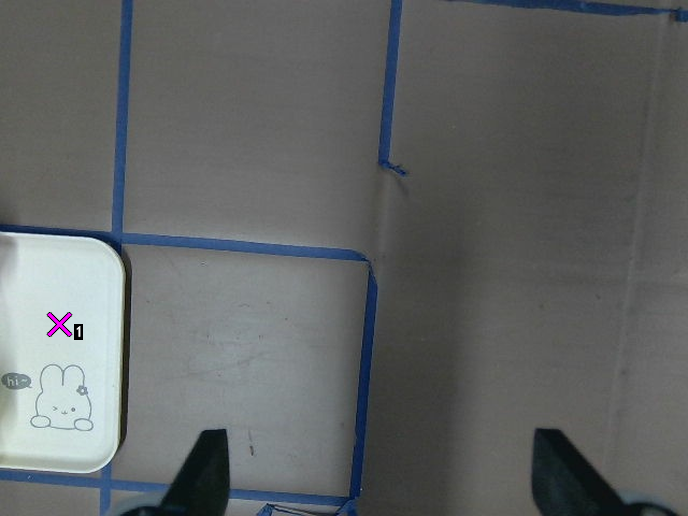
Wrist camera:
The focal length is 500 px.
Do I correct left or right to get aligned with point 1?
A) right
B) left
B
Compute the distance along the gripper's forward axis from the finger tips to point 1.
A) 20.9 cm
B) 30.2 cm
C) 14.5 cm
B
